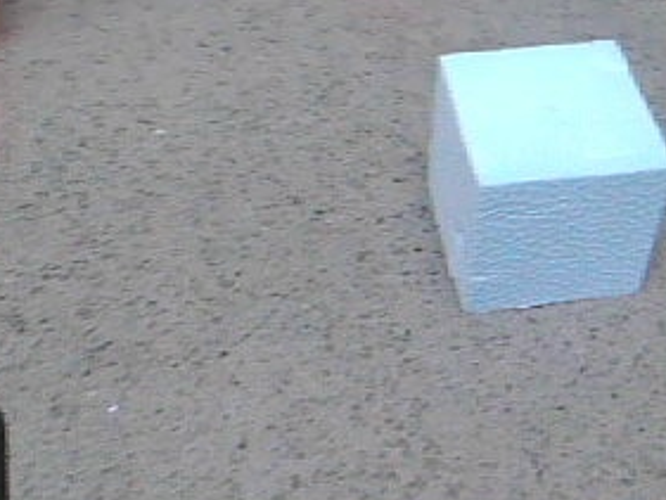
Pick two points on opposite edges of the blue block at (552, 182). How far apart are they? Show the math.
Actual span: about 8.1 cm
Endpoints: (538, 49), (566, 299)
Span in the image = sqrt((566 - 538)^2 + (299 - 49)^2) = 252 px
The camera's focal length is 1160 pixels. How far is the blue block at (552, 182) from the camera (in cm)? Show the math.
Distance from the camera = focal length * actual span / span in the image = 1160 * 8.1 / 252 = 37.3 cm
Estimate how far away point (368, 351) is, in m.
0.363
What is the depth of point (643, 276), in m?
0.376
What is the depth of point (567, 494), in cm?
32.9
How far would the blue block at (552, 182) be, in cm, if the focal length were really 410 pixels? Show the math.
Distance from the camera = focal length * actual span / span in the image = 410 * 8.1 / 252 = 13.2 cm
